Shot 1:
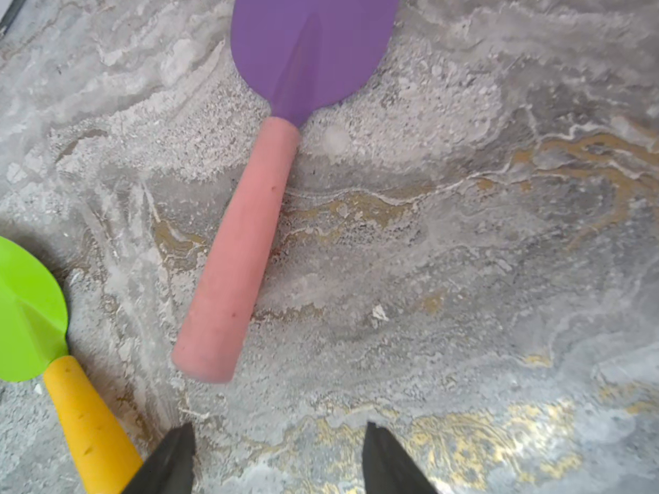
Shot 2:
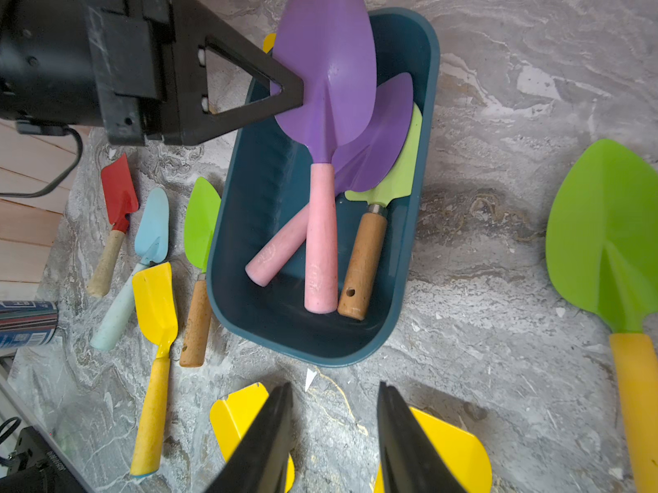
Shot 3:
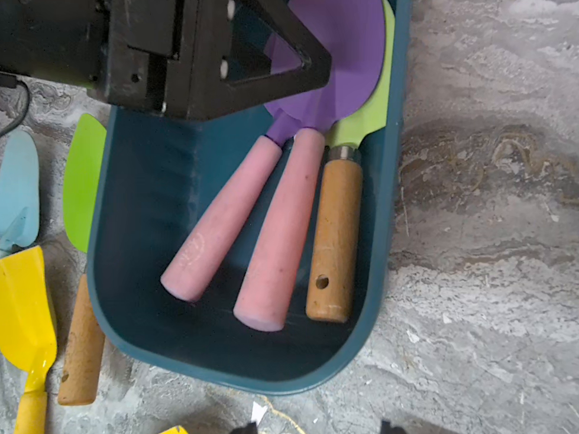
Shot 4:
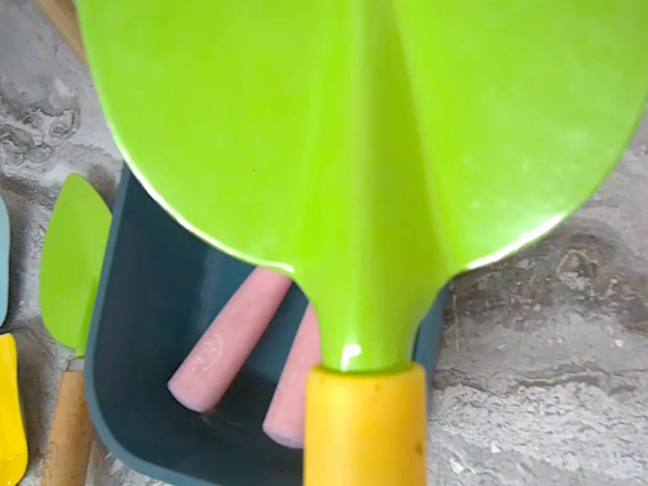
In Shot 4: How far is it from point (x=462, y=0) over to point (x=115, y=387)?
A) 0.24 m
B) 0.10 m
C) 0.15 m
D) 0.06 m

A) 0.24 m

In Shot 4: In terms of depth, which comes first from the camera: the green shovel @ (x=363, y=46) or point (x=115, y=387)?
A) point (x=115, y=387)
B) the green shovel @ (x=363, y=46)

B) the green shovel @ (x=363, y=46)

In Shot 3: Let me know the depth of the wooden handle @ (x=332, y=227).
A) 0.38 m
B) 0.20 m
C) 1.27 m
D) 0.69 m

B) 0.20 m

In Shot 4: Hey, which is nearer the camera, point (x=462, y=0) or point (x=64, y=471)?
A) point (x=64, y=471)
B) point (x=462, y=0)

B) point (x=462, y=0)

